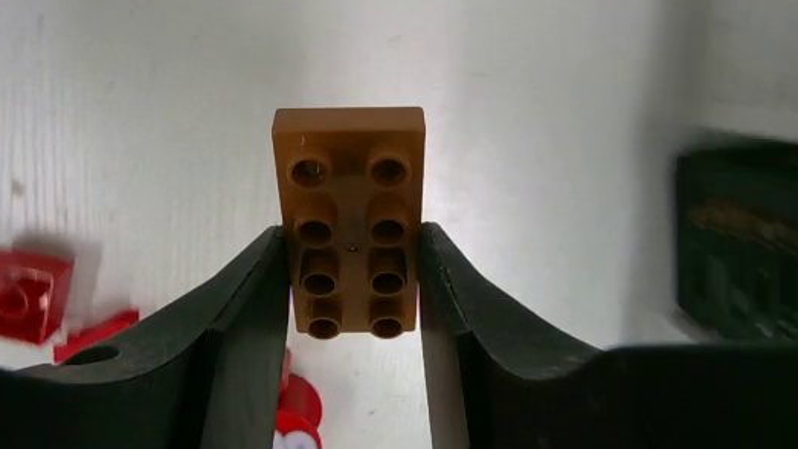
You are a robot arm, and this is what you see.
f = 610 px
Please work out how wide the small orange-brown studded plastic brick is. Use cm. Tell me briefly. 3.1 cm wide.
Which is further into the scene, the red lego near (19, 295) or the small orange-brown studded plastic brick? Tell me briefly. It's the red lego.
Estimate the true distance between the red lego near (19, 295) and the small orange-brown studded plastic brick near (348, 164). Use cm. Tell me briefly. About 19.1 cm.
